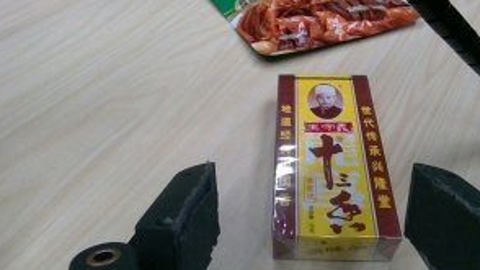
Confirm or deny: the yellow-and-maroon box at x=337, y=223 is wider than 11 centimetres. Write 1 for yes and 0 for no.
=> 0
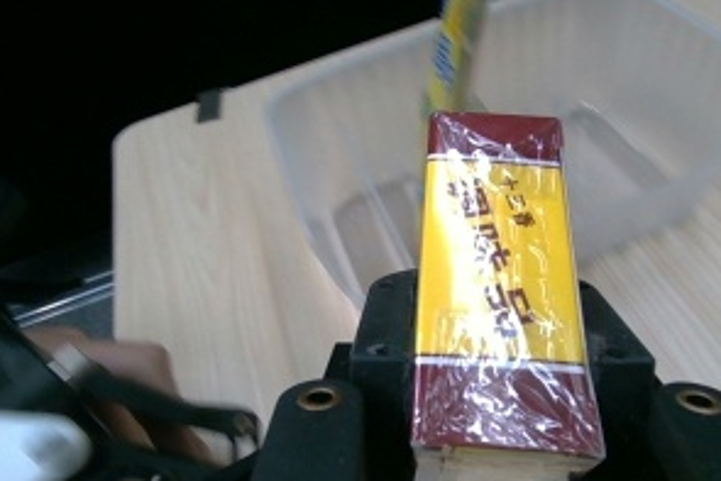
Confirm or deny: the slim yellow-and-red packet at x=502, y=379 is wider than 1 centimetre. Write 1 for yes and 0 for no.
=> 1
